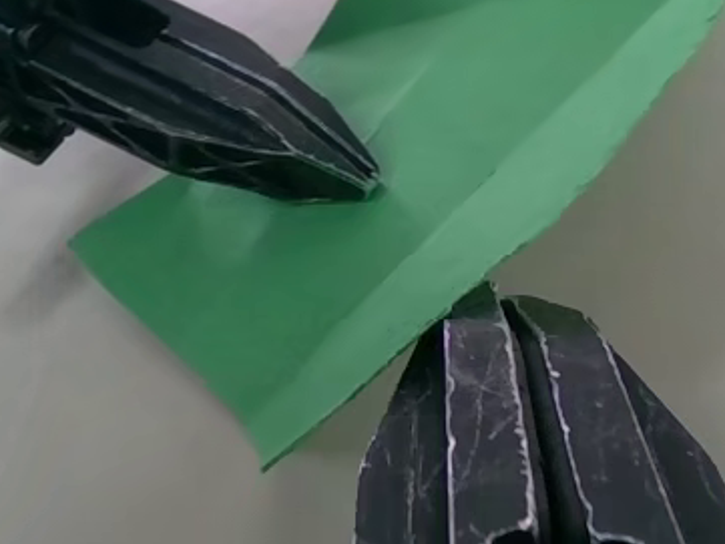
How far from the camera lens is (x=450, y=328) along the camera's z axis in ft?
0.25

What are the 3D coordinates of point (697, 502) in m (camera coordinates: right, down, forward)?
(0.027, 0.018, 0.061)

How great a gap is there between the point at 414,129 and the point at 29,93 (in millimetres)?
76

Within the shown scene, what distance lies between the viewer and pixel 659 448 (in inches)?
2.55

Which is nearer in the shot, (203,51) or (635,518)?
(635,518)

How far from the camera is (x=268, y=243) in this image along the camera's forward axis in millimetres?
170

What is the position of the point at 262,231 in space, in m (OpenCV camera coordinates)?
(-0.021, -0.009, 0.172)

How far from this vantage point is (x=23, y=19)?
14.9cm

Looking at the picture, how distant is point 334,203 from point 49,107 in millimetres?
59

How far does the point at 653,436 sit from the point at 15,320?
0.17m

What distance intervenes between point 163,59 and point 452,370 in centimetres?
10.9

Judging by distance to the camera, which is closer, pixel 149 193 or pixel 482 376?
pixel 482 376

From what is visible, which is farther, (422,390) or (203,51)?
(203,51)

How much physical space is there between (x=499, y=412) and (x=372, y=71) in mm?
126

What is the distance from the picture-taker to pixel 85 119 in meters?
0.16

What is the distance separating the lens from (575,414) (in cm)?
6.7

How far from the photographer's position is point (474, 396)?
0.224 feet

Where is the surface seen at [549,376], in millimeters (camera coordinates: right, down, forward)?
(17, 9, 71)

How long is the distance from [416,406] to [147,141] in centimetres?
10.6

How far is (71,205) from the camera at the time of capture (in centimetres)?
20.3

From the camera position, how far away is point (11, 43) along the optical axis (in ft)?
0.49
